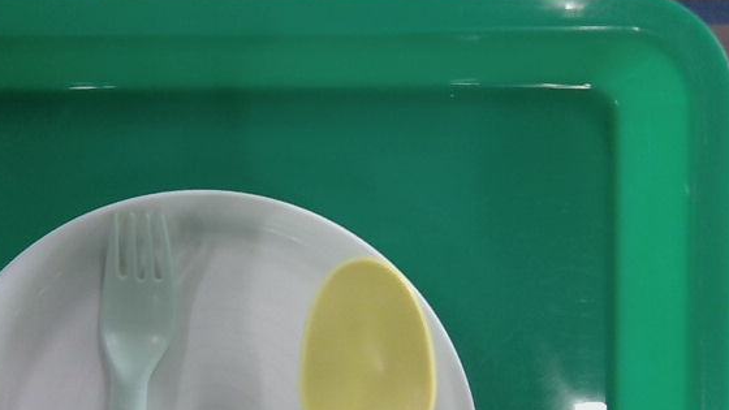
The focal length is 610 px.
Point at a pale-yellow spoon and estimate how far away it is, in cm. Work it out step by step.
Position in the image: (369, 375)
Endpoints: (302, 402), (434, 402)
Size in pixels = 434 − 302 = 132 px
True size ≈ 3.4 cm
Depth = focal length × true size ÷ size in pixels = 610 × 3.4 ÷ 132 = 15.7 cm
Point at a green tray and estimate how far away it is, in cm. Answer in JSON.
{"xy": [521, 143], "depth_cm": 22.4}
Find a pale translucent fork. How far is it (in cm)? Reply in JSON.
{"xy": [139, 281], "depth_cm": 21.1}
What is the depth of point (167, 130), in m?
0.218
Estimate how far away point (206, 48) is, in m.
0.195
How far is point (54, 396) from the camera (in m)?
0.214
